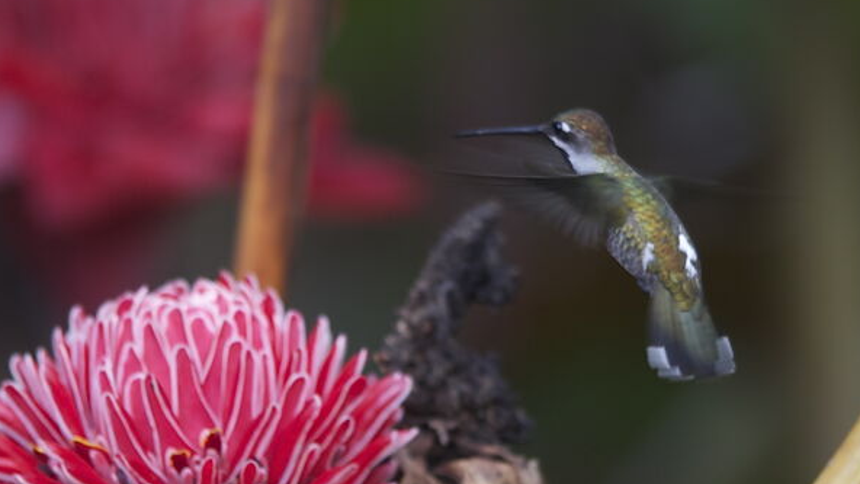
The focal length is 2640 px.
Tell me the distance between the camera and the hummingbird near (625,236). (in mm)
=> 705 mm or so.
